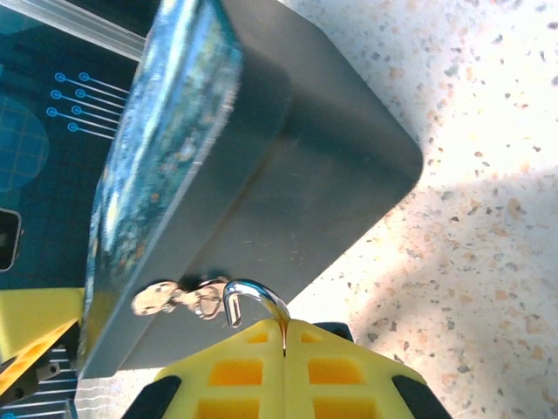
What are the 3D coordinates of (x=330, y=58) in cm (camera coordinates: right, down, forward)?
(2.0, -6.2, 13.6)

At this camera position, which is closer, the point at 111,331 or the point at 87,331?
the point at 111,331

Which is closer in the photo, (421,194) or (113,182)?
(421,194)

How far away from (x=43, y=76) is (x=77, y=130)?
0.11 m

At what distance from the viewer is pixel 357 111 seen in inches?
3.98

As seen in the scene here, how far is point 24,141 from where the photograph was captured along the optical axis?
63.4cm

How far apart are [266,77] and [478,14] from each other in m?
0.08

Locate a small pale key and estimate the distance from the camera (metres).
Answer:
[153, 299], 0.120 metres

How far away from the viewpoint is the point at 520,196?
90mm

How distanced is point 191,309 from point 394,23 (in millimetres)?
143

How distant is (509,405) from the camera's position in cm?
8.4

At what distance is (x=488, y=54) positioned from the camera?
105 millimetres

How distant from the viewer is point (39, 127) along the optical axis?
64.9 centimetres

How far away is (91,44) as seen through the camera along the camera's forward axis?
71.1 centimetres

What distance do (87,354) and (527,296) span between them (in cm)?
17.0

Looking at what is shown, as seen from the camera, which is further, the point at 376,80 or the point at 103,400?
the point at 103,400

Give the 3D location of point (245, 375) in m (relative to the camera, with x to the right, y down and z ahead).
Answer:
(-0.008, 0.035, 0.073)

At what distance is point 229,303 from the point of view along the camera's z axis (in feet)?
0.35
